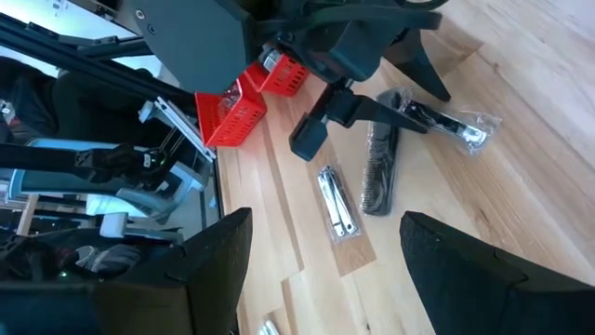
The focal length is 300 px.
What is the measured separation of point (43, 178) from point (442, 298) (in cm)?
156.0

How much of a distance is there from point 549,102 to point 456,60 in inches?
3.28

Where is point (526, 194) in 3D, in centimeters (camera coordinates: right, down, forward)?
(15.8, 1.8, 20.6)

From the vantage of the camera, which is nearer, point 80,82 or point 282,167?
point 282,167

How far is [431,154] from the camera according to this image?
0.858 ft

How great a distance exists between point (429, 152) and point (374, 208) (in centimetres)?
7.2

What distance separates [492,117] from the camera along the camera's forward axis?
23.3 centimetres

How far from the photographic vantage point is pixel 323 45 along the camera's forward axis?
182 mm

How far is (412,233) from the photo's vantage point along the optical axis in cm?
9.5

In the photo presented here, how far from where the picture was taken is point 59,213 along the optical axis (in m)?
2.832

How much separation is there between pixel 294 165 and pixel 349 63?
22.5 centimetres

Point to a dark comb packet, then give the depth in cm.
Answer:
[380,172], 29.3 cm

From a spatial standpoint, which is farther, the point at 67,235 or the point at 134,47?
the point at 67,235

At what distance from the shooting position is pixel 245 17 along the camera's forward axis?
15.5 centimetres

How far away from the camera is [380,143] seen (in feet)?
0.988

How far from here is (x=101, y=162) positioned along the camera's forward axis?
658mm

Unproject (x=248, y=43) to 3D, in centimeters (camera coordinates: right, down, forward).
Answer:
(-2.6, -6.8, 16.2)

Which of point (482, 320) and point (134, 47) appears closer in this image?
point (482, 320)
